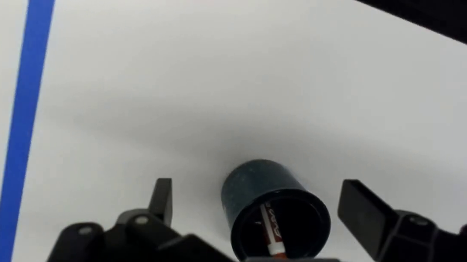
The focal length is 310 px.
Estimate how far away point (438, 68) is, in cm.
37.2
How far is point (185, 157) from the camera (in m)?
0.384
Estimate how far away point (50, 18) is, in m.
0.318
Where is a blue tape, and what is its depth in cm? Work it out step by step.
Location: (21, 112)
Edge pixels: (7, 151), (28, 154)
Size in the image = √((28 − 7)² + (154 − 151)²) = 21 px
True size ≈ 2.3 cm
Distance = focal length × true size ÷ size in the image = 310 × 2.3 ÷ 21 = 34.0 cm
